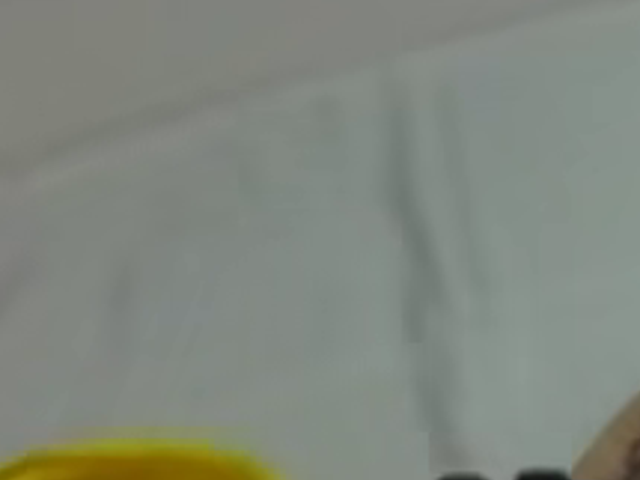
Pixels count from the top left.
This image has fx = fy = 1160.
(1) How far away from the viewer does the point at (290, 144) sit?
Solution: 27.8 in.
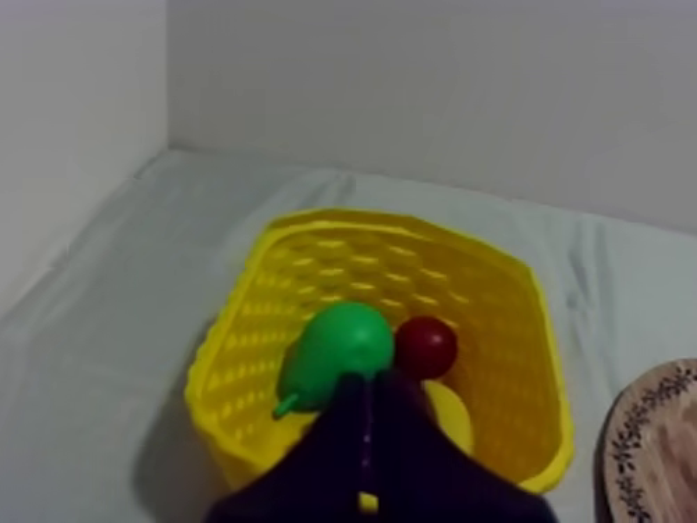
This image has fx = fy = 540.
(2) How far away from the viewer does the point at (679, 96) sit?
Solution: 21.8 in.
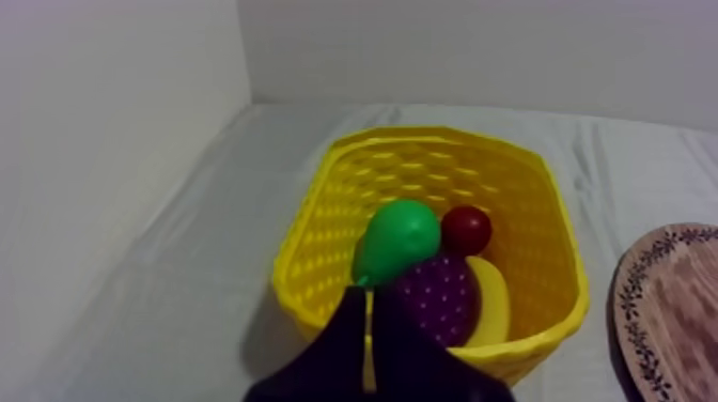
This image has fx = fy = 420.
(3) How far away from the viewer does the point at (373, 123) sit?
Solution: 24.6 in.
